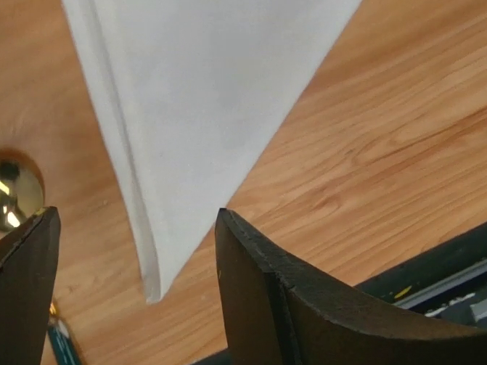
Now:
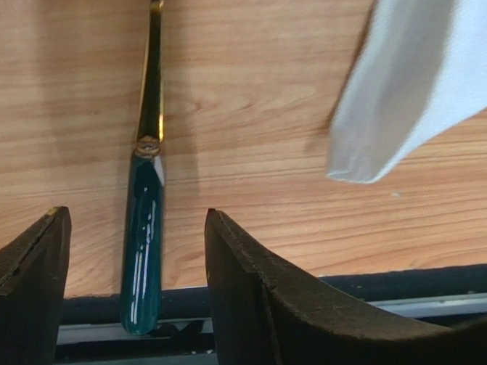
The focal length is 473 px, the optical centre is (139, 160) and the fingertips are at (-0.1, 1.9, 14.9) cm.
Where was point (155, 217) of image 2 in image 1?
[73, 360]
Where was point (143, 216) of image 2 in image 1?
[65, 362]
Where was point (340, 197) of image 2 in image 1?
[172, 309]
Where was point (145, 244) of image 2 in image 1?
out of view
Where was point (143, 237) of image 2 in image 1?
out of view
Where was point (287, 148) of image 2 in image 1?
[128, 293]
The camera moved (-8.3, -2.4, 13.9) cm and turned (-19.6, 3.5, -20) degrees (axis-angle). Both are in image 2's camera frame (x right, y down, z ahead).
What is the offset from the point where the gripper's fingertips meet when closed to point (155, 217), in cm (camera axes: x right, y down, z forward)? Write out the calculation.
In image 1: (73, 360)
Lens distortion: small
Corrected for the turn = (73, 360) rotated by (19.6, -3.5, 20) degrees = (15, 155)
Parallax in x = 15 - 155 = -140 px
Pixels from centre = 15 - 139 = -124 px
Depth = (focal length * move right - pixels from centre * move ahead) / parallax = (473 * (-8.3) - (-124) * 13.9) / (-140) = (-3925.9 - (-1723.6)) / (-140) = -2202.3 / (-140) = 15.7 cm
Right of the camera = (x - centre x) * depth / focal length = (155 - 139) * 15.7 / 473 = 0.5 cm
Down from the camera = (y - centre y) * depth / focal length = (217 - 160) * 15.7 / 473 = 1.9 cm
Offset = (right, down, depth) - fingertips = (0.5, 1.9, 15.7) - (-0.1, 1.9, 14.9) = (0.6, 0.0, 0.8) cm
Between the fingers? maybe
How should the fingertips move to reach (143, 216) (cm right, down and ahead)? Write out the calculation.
In image 1: (65, 362)
Lens distortion: small
Corrected for the turn = (65, 362) rotated by (19.6, -3.5, 20) degrees = (7, 154)
Parallax in x = 7 - 143 = -136 px
Pixels from centre = 7 - 139 = -132 px
Depth = (focal length * move right - pixels from centre * move ahead) / parallax = (473 * (-8.3) - (-132) * 13.9) / (-136) = (-3925.9 - (-1834.8)) / (-136) = -2091.1 / (-136) = 15.4 cm
Right of the camera = (x - centre x) * depth / focal length = (143 - 139) * 15.4 / 473 = 0.1 cm
Down from the camera = (y - centre y) * depth / focal length = (216 - 160) * 15.4 / 473 = 1.8 cm
Offset = (right, down, depth) - fingertips = (0.1, 1.8, 15.4) - (-0.1, 1.9, 14.9) = (0.2, -0.1, 0.5) cm
Between the fingers? yes
